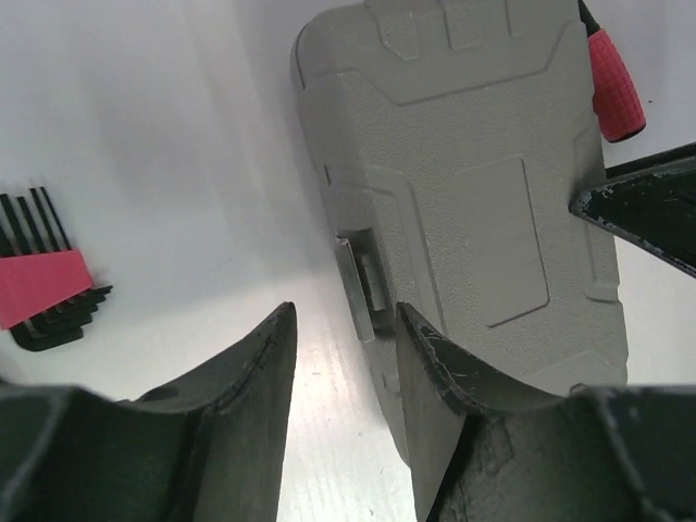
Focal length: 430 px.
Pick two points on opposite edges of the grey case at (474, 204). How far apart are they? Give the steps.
True size ≈ 12.7 cm
Opposite edges: (337, 242), (604, 170)
Size in the image = √((604 - 337)² + (242 - 170)²) = 277 px
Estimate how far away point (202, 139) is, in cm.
18.0
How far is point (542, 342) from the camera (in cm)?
19.5
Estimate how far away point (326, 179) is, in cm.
17.9
